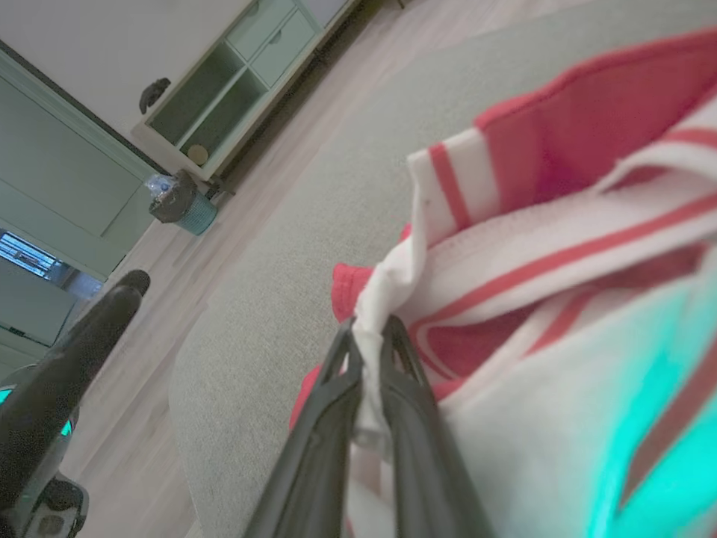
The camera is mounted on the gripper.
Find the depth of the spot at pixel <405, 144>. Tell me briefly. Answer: Its depth is about 34.7 cm.
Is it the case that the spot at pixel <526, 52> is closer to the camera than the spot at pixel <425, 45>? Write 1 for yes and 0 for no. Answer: 1
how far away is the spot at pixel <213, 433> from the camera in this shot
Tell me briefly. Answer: I'd say 28.4 cm.
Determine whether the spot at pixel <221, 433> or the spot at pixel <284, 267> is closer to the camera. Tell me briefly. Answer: The spot at pixel <221, 433>, by the look of it.
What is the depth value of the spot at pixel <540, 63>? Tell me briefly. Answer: Approximately 29.1 cm.
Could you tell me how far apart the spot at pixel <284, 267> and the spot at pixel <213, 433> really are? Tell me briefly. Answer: approx 15.8 cm
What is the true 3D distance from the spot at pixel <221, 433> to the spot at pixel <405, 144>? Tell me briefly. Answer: Roughly 29.2 cm.
